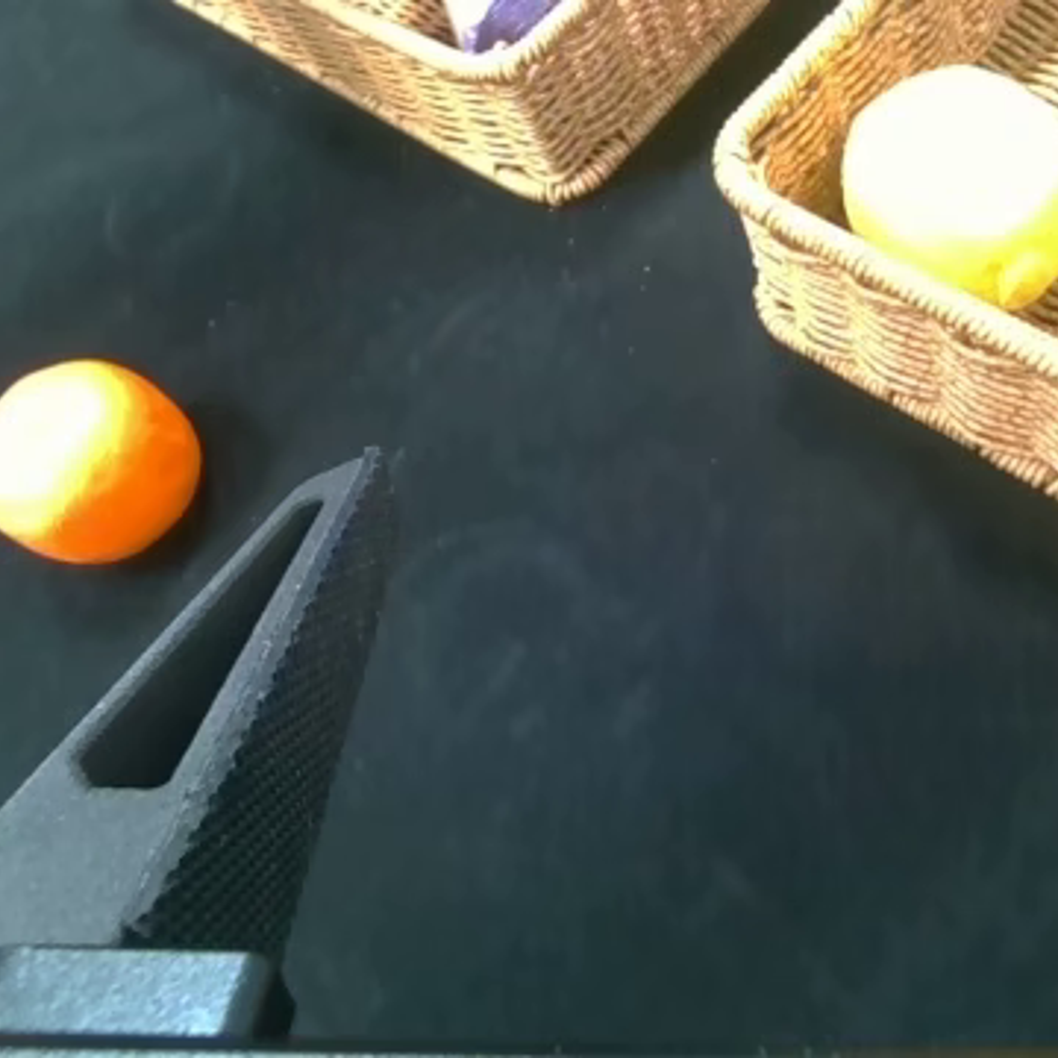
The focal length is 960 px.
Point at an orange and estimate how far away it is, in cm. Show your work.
Position in the image: (83, 451)
Endpoints: (42, 550), (131, 371)
Span in the image = √((131 - 42)² + (550 - 371)²) = 200 px
Real span ≈ 7.1 cm
Depth = focal length × real span / span in the image = 960 × 7.1 / 200 = 34.1 cm
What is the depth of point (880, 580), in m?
0.28
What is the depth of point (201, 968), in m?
0.06
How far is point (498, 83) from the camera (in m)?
0.33
